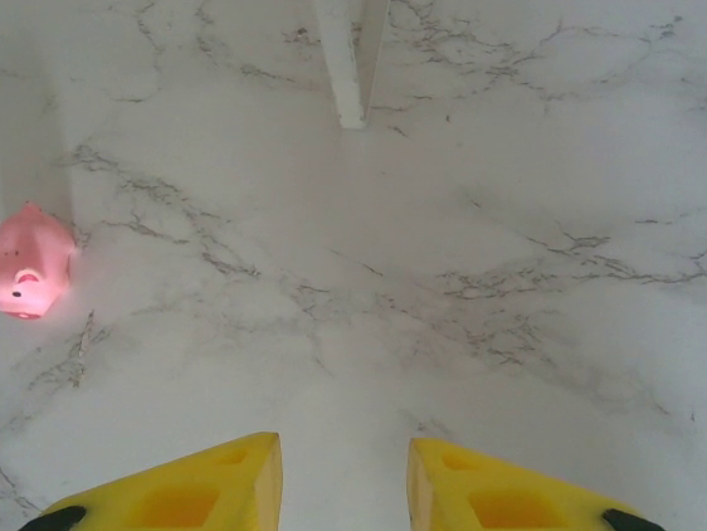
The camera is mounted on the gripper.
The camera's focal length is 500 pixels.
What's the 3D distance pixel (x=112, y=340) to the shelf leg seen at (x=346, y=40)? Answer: They're about 6.3 inches apart.
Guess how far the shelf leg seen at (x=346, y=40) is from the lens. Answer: It's about 7.2 inches away.
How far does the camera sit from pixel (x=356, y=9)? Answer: Roughly 10.3 inches from the viewpoint.
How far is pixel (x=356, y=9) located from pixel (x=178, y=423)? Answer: Approximately 8.8 inches.
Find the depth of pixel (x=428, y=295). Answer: Somewhere near 8.2 inches.
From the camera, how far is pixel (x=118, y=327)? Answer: Roughly 8.6 inches from the viewpoint.
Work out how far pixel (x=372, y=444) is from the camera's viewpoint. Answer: Somewhere near 7.5 inches.
